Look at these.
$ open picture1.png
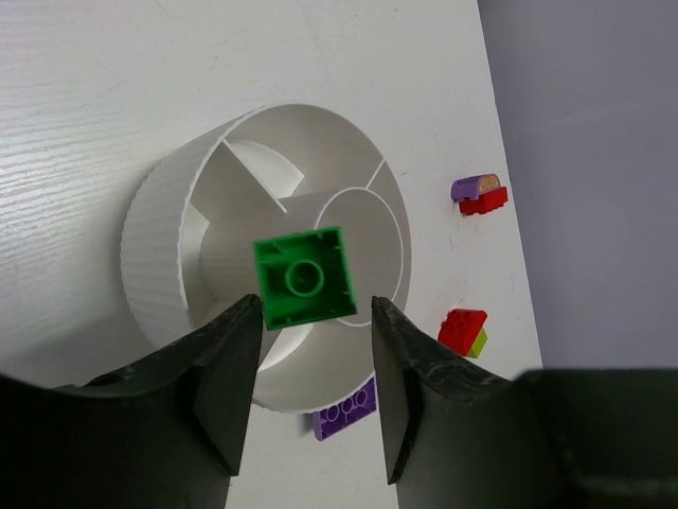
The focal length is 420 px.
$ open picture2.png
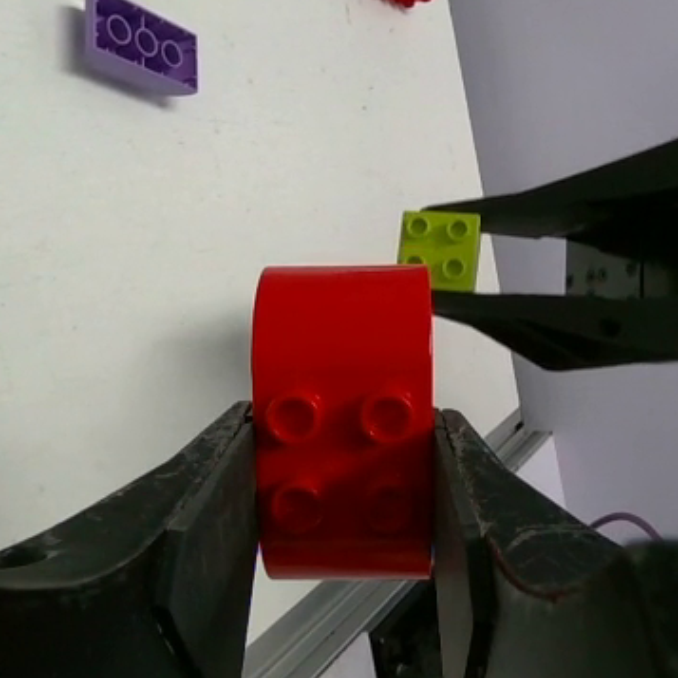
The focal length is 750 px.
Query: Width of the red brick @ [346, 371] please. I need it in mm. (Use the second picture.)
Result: Roughly 32 millimetres
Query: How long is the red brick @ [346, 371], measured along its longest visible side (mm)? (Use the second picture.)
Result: Roughly 59 millimetres
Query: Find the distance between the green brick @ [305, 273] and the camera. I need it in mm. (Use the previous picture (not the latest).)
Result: Roughly 140 millimetres
